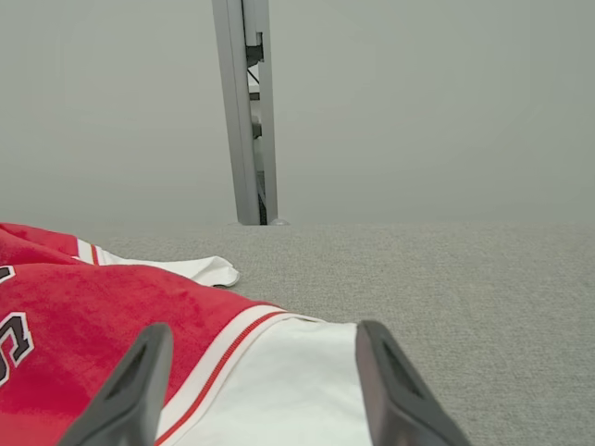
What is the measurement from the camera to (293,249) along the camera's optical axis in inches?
14.84

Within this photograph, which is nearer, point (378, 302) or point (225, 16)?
point (378, 302)

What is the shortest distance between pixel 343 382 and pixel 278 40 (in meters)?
0.533

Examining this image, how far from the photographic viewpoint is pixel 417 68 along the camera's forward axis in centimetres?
64.8

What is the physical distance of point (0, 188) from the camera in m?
0.708

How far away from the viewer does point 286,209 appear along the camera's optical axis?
742mm

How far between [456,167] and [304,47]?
272 millimetres

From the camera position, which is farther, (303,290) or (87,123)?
(87,123)

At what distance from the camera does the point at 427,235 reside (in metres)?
0.404

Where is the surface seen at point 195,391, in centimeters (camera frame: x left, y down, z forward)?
(4.8, 7.9, 20.3)

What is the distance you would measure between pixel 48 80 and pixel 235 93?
263 mm

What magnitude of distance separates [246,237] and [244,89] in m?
0.327

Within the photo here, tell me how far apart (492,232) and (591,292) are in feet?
0.360

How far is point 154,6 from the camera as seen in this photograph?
0.615m

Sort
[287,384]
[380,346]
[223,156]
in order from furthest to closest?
[223,156] > [287,384] > [380,346]

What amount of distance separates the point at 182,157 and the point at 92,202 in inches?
6.68

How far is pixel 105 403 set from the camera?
0.075 metres

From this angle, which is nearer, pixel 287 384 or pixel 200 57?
pixel 287 384

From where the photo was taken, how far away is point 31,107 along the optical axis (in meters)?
0.660

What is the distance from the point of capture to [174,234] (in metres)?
0.416

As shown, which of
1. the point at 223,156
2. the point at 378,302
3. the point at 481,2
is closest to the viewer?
the point at 378,302

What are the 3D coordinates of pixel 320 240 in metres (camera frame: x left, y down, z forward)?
(-0.019, 0.015, 0.392)

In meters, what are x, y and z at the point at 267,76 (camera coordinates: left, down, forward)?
(0.043, -0.197, 0.657)
